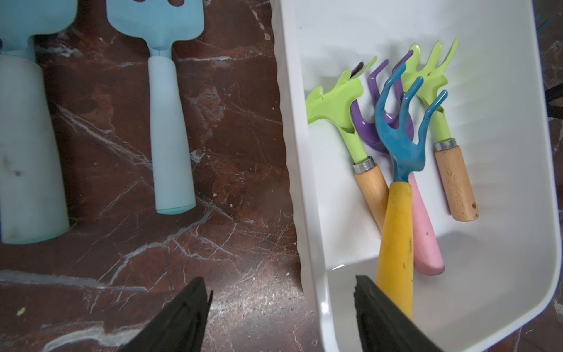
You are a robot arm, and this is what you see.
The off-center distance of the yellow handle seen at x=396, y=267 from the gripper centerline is 0.087 m right.
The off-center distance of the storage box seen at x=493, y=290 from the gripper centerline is 0.202 m right.
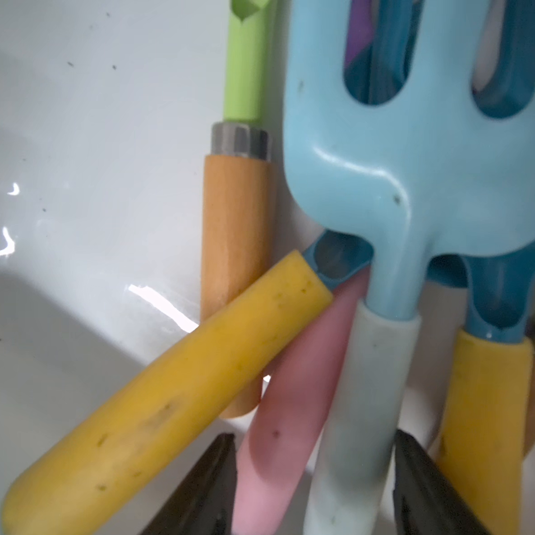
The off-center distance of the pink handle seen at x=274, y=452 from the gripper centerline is 0.013 m left.
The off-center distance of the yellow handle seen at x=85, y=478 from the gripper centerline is 0.057 m left.
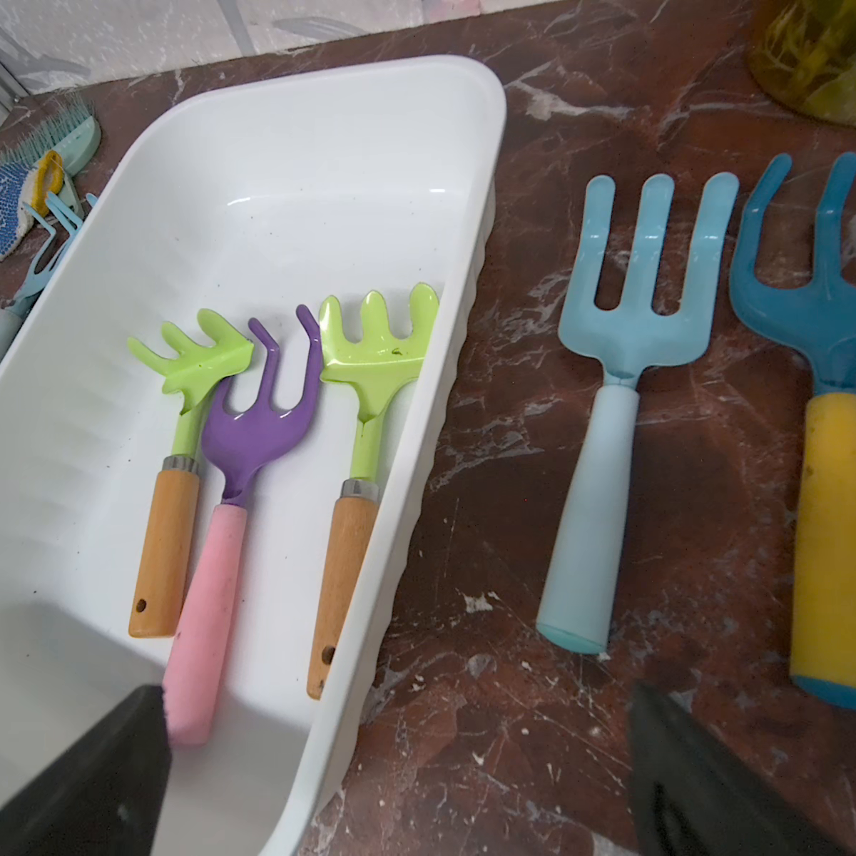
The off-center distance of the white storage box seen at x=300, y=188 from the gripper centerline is 0.068 m left.
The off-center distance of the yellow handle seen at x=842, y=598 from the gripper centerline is 0.147 m right.
